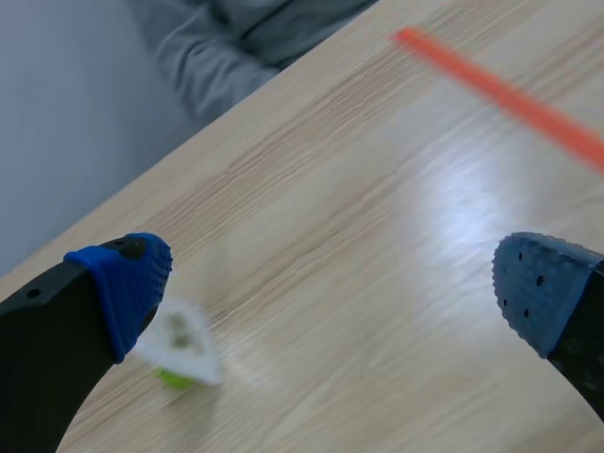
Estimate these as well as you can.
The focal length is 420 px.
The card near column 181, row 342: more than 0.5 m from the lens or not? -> no
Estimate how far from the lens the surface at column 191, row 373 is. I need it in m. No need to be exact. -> 0.28 m
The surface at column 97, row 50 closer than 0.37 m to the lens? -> no
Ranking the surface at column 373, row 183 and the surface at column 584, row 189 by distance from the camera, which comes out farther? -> the surface at column 373, row 183
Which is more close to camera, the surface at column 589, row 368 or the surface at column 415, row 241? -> the surface at column 589, row 368
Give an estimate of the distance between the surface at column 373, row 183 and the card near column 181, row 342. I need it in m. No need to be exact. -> 0.19 m
